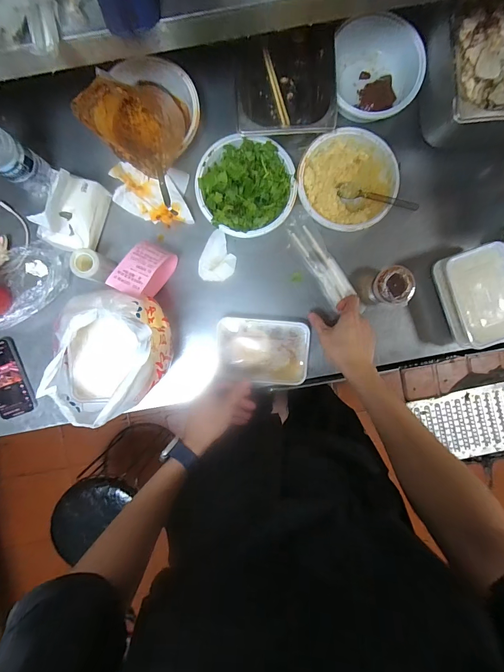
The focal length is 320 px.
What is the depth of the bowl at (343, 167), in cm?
57.6
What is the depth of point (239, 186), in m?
0.545
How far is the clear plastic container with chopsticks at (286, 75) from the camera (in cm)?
56.5
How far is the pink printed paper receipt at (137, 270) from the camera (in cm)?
55.2
